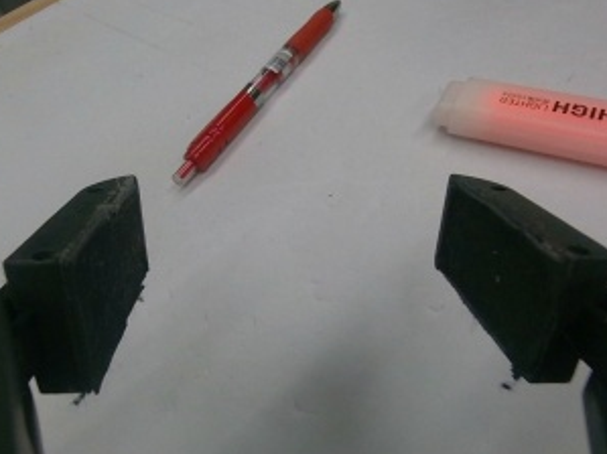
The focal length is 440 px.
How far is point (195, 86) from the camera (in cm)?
24.0
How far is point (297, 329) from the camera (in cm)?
14.2
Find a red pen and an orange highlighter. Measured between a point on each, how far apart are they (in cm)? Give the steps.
Red pen: at (258, 88), depth ≈ 21.1 cm
Orange highlighter: at (575, 128), depth ≈ 15.1 cm
Difference across the image ≈ 11.6 cm
Depth difference = 21.1 - 15.1 = 6.0 cm
Total distance = √(difference across the image² + depth difference²) = √(11.6² + 6.0²) = 13.1 cm
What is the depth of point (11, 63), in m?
0.306
